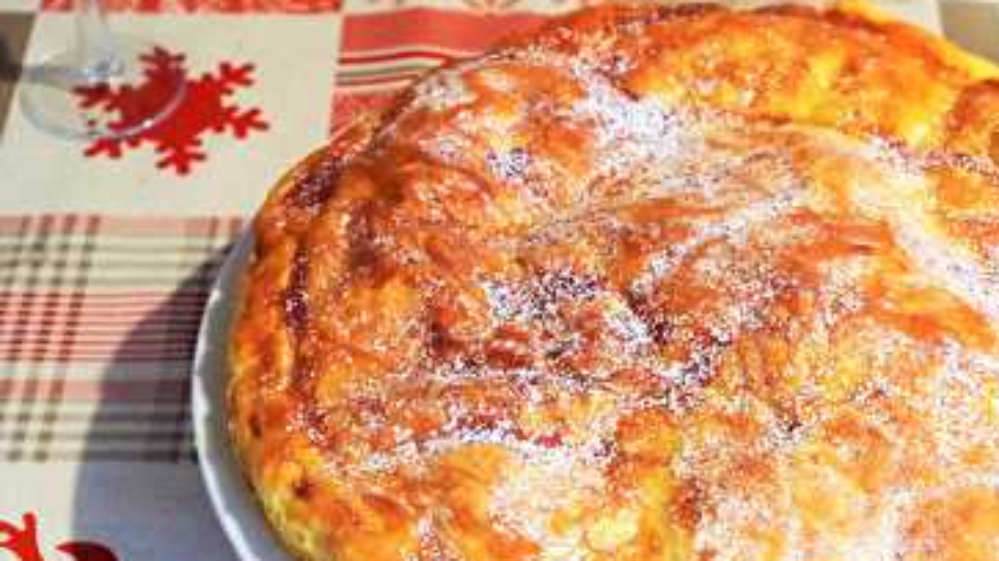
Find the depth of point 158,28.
roughly 99.1 centimetres
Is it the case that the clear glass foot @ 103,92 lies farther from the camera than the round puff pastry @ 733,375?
yes
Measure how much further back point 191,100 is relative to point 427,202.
roughly 19.2 centimetres
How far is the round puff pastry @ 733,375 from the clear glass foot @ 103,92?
roughly 34.8 centimetres
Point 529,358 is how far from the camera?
roughly 73.7 centimetres
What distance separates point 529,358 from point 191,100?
roughly 28.3 centimetres
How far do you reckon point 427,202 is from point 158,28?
roughly 27.1 centimetres
